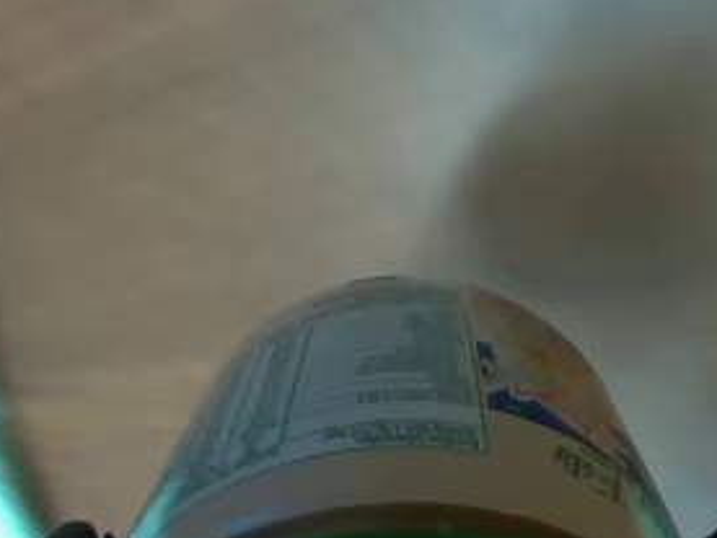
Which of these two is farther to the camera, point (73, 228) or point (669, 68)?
point (73, 228)

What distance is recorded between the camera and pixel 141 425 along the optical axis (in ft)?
0.999

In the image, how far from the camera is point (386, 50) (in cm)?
24.5

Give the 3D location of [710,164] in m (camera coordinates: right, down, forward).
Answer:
(0.097, -0.029, 0.223)

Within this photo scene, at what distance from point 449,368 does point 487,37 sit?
0.163m

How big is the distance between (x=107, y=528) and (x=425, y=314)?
256mm

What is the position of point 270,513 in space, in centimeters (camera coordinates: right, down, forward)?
(-0.8, 2.2, 7.5)

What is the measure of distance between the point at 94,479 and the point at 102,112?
134 mm

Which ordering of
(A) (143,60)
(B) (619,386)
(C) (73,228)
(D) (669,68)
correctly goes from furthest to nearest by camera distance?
(C) (73,228) > (A) (143,60) > (B) (619,386) > (D) (669,68)

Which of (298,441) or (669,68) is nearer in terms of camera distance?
(298,441)

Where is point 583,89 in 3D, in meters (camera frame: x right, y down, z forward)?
(0.063, -0.050, 0.229)

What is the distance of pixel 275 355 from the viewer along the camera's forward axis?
103 mm

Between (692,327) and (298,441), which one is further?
(692,327)

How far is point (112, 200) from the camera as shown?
11.28 inches

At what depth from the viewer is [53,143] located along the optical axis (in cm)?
28.9

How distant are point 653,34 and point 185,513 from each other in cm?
18.9

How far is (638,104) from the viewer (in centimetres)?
22.5

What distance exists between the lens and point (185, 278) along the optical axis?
285mm

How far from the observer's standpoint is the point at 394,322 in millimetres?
103

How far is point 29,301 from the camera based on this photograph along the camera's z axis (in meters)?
0.308

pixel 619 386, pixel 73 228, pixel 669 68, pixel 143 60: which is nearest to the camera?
pixel 669 68

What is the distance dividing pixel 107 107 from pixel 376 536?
9.32 inches

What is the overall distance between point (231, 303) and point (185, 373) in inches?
1.28
